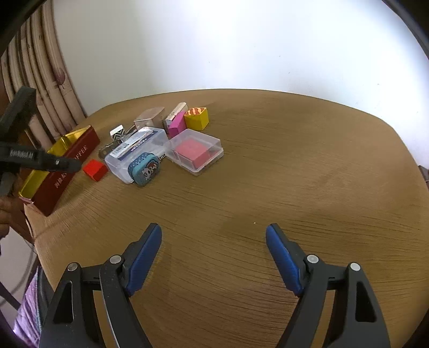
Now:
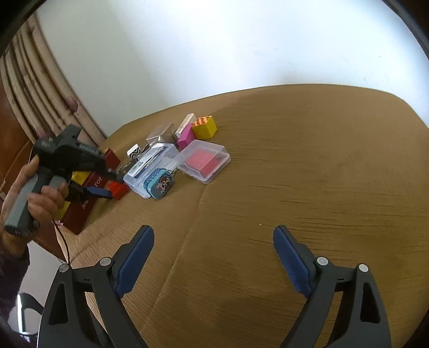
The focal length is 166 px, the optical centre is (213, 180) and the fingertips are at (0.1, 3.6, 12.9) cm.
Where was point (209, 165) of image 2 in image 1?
[202, 157]
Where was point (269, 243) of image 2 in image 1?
[259, 241]
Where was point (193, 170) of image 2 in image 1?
[186, 160]
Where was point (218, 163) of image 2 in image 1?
[211, 156]
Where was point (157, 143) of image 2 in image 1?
[146, 127]
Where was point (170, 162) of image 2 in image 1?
[157, 148]
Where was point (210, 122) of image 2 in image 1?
[204, 114]
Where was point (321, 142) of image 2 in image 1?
[310, 151]
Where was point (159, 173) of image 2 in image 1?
[147, 158]
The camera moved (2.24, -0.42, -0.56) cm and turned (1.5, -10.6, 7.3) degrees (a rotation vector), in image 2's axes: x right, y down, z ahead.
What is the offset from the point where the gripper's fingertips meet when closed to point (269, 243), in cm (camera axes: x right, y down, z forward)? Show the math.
Match in image 1: (259, 241)
Lens distortion: small
Corrected for the turn = (259, 241) rotated by (-1.5, 10.6, -7.3) degrees = (304, 242)
Disparity in x = 304 − 269 = 35 px
Pixels from centre = 304 − 213 = 91 px
Depth = (focal length × move right − pixels from centre × move ahead) / disparity = (166 × 2.24 − 91 × (-0.56)) / 35 = (371.84 − (-50.96)) / 35 = 422.8 / 35 = 12.1 cm
Right of the camera ≈ 4.5 cm
Down from the camera ≈ 5.1 cm
Offset = (right, down, depth) − fingertips = (4.5, 5.1, 12.1) − (0.1, 3.6, 12.9) = (4.4, 1.5, -0.8) cm
Between the fingers? maybe
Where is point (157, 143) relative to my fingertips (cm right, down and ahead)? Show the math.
Match in image 1: (146, 127)
Lens distortion: too large to triangulate
Depth ≈ 25.8 cm
Right of the camera ≈ -9.3 cm
Down from the camera ≈ -6.0 cm
Offset = (right, down, depth) − fingertips = (-9.3, -6.0, 25.8) − (0.1, 3.6, 12.9) = (-9.4, -9.6, 12.9) cm
Between the fingers? no
